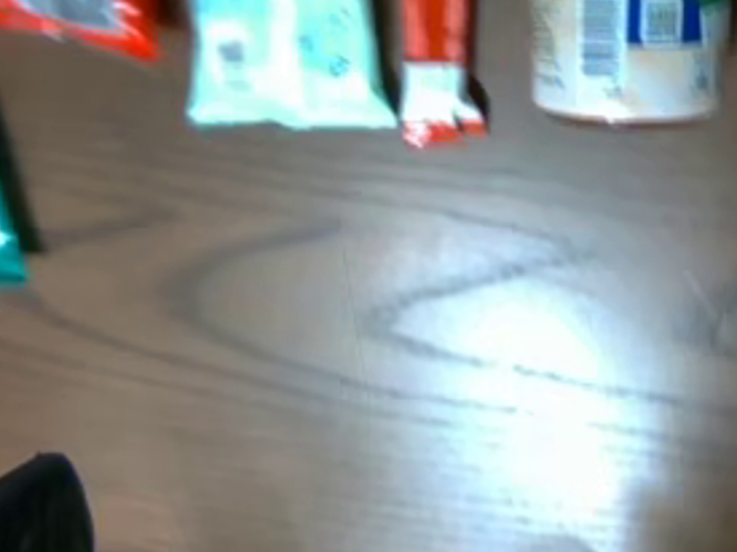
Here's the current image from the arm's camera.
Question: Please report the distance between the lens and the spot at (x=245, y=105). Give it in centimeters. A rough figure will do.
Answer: 36 centimeters

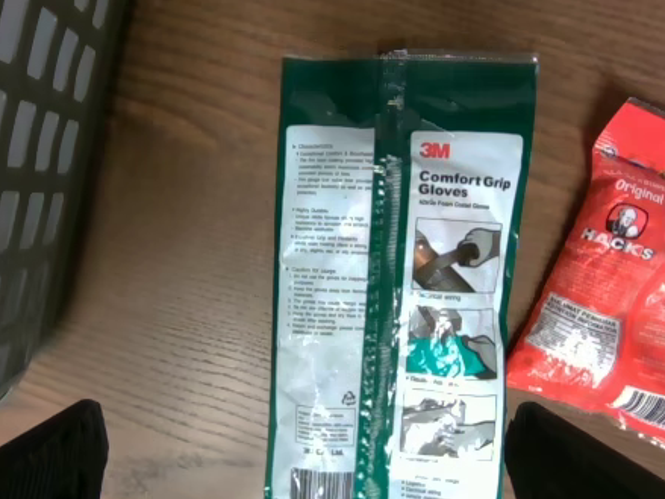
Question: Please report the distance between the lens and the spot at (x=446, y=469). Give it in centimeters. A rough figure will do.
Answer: 28 centimeters

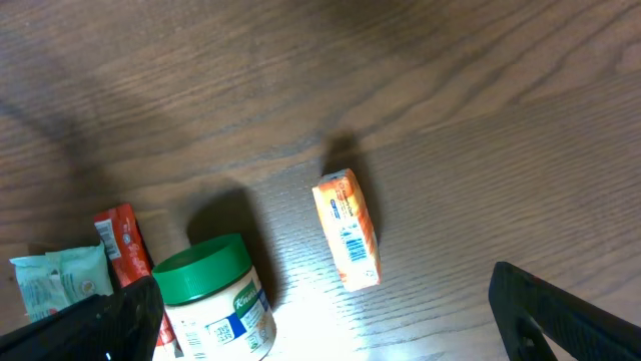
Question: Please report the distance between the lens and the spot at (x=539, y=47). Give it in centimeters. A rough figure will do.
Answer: 24 centimeters

